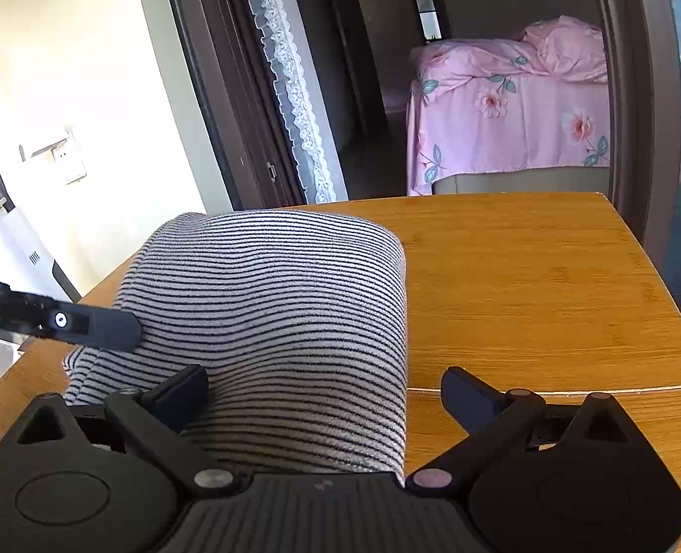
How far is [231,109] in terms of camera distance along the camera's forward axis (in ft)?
2.029

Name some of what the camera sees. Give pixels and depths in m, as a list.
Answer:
- pink floral cover (518, 100): 0.951 m

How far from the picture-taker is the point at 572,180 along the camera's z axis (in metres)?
1.042

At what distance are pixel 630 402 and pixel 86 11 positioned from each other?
0.900 metres

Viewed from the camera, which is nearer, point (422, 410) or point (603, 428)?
point (603, 428)

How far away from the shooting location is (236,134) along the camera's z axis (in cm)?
64.7

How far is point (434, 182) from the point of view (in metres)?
1.204

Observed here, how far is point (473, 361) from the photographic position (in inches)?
7.60

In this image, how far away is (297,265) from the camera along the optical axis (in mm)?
179

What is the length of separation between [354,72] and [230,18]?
2593 mm

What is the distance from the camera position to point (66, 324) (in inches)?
5.11

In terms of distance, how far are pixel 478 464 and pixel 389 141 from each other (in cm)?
302.4

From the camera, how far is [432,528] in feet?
0.146

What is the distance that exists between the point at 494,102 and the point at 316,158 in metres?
0.589

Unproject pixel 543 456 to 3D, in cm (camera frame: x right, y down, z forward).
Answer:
(3.9, 3.4, 5.7)

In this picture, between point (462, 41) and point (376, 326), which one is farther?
point (462, 41)

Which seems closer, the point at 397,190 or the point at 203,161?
the point at 203,161

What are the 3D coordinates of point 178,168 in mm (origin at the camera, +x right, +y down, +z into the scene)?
(-290, -197, 607)
